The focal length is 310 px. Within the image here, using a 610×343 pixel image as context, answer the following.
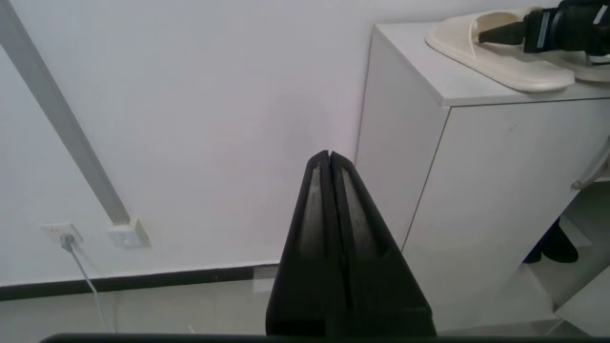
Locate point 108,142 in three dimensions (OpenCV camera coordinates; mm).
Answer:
(-365, -63, 579)

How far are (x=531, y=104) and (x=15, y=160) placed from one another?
817 millimetres

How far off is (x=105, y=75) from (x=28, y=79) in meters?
0.11

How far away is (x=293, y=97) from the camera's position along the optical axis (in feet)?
1.83

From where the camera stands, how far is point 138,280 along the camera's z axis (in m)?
0.87

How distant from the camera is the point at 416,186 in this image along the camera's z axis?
0.38 m

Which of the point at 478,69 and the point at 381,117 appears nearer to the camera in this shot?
the point at 478,69

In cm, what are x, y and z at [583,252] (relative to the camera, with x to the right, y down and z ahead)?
(59.3, 16.3, 65.5)

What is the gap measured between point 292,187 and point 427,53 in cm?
40.5

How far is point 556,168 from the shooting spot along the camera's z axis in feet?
1.19

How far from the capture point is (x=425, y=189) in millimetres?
362

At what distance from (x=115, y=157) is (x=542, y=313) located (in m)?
1.01

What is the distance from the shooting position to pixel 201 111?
55.7 centimetres

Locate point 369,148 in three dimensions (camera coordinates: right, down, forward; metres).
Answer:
(0.117, -0.050, 0.559)

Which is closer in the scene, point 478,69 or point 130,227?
point 478,69

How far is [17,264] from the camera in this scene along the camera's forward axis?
788mm

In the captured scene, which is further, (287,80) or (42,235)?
(42,235)

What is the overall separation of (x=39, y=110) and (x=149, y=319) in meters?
0.59

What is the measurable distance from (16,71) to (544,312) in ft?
3.78

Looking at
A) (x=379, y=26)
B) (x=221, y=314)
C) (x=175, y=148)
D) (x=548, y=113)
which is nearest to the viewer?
(x=548, y=113)

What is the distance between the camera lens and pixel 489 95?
0.29 m

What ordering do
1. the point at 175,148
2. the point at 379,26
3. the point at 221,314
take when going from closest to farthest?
the point at 379,26 → the point at 175,148 → the point at 221,314

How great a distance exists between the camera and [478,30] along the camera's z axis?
1.189 ft
